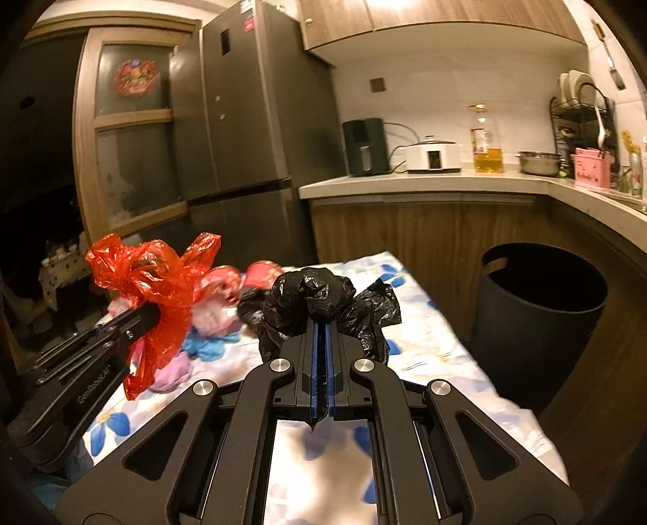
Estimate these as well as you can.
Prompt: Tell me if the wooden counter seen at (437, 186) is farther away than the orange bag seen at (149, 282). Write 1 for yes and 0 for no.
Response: 1

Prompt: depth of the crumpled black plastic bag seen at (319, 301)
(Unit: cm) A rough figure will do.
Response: 12

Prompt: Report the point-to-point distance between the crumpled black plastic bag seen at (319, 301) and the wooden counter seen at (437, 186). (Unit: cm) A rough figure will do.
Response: 80

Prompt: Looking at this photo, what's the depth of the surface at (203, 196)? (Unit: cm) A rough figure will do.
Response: 115

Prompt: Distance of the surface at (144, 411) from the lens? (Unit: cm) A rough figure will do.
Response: 20

